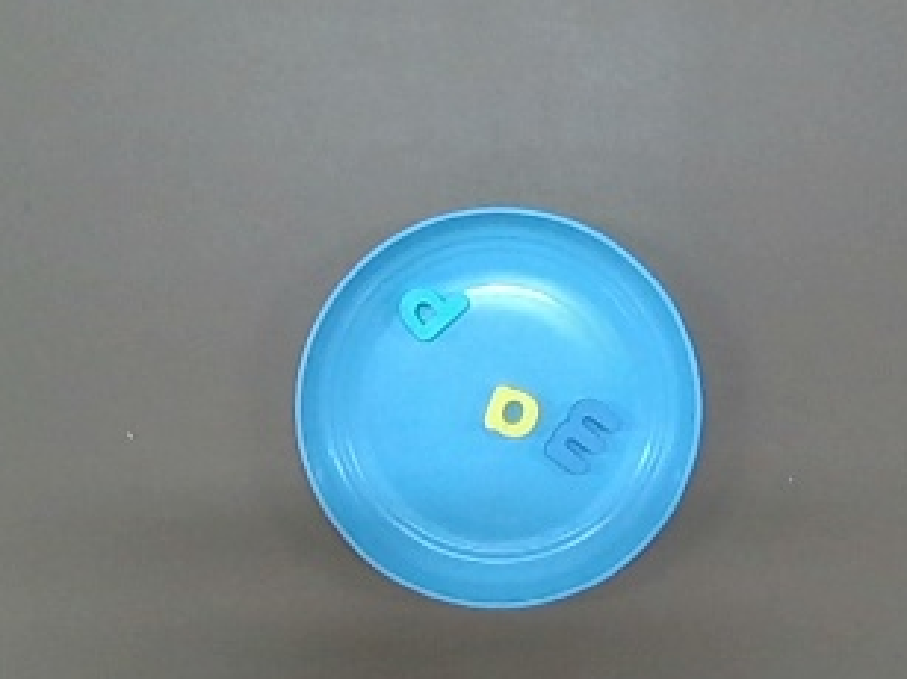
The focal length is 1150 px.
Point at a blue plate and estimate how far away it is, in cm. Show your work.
Position in the image: (500, 370)
Edges: (357, 265), (639, 547)
Size in the image = √((639 - 357)² + (547 - 265)²) = 399 px
Physical size ≈ 19.6 cm
Depth = focal length × physical size / size in the image = 1150 × 19.6 / 399 = 56.5 cm
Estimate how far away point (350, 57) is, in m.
0.57
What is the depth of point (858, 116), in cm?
57.2
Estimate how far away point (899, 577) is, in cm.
59.2
